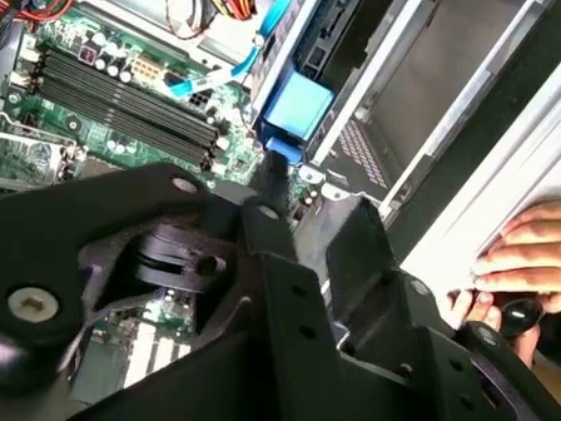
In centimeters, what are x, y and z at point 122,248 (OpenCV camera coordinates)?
(-3.3, 0.8, 10.2)

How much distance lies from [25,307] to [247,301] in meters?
0.04

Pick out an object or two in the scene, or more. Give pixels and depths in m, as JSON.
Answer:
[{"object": "blue rail", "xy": [298, 103], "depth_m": 0.235}]

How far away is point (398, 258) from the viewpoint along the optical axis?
26.1 centimetres

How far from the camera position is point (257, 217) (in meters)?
0.11

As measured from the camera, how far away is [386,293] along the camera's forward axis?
0.413 feet

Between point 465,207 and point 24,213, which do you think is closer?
point 24,213

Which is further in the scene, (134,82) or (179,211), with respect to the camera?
(134,82)

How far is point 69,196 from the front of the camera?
89 millimetres

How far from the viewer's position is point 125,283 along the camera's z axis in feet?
0.34

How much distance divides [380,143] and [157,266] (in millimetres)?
267

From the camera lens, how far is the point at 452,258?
48.1 cm

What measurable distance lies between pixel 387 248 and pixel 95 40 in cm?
28.8

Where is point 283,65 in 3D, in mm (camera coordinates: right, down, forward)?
(2, -68, 236)

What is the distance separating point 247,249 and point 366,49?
0.16 meters

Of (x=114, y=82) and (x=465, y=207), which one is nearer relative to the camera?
(x=114, y=82)

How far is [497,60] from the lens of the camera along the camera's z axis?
0.714 feet

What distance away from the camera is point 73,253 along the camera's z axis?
77 millimetres
